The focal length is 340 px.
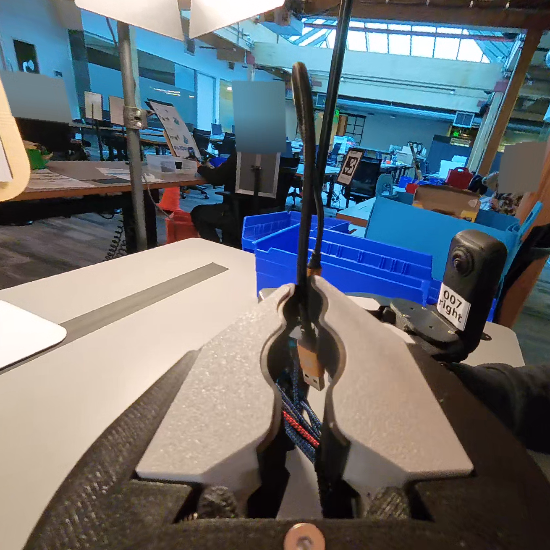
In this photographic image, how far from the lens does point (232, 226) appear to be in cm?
247.9

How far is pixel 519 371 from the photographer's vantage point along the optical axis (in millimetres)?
338

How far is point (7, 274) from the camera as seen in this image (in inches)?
98.03

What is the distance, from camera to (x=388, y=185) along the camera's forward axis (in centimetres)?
115.9

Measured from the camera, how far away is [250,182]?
206.1cm

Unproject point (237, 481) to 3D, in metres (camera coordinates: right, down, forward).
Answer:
(-0.007, 0.042, 0.064)

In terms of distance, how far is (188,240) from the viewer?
0.877 metres

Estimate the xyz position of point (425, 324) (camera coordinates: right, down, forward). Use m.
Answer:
(0.133, 0.044, 0.281)

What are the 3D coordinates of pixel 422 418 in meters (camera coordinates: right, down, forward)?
(0.033, 0.032, 0.069)

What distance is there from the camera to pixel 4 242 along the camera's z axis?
3.099 metres

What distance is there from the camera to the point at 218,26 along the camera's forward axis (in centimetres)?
64.1

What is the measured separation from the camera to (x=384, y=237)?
0.965 metres
